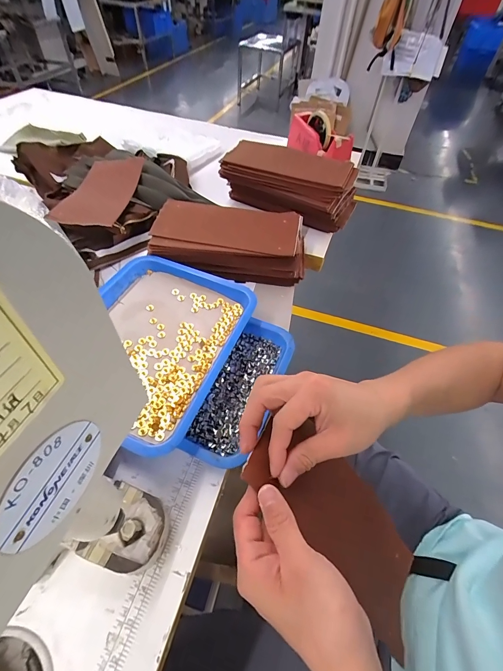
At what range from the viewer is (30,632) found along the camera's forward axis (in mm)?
288

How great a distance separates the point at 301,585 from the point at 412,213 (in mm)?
2136

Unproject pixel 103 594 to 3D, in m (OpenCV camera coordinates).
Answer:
(-0.144, 0.253, 0.308)

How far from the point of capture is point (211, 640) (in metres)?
0.443

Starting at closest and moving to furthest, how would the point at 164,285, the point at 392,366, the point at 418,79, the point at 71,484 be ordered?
the point at 71,484 → the point at 164,285 → the point at 392,366 → the point at 418,79

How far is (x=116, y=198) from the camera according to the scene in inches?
23.83

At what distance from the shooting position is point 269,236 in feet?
1.965

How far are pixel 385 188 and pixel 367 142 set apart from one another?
319 mm

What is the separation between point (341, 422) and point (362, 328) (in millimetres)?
1201

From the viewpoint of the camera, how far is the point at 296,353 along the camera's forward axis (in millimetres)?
1468

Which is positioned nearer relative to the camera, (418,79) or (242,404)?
(242,404)

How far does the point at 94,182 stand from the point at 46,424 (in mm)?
657

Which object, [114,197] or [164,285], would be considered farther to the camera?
[114,197]

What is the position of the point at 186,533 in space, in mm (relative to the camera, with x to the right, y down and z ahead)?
(-71, 215, 344)

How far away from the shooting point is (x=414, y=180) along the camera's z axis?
7.274 feet

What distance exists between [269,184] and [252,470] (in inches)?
21.19

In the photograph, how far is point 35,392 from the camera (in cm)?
10.9

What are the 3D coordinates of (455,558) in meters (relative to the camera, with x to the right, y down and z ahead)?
(0.256, 0.279, 0.396)

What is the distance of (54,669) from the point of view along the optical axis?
10.93 inches

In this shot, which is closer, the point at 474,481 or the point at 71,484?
the point at 71,484

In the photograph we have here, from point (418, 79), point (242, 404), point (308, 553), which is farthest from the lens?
point (418, 79)

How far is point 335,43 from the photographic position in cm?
145.7

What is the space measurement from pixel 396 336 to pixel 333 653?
132.5 centimetres
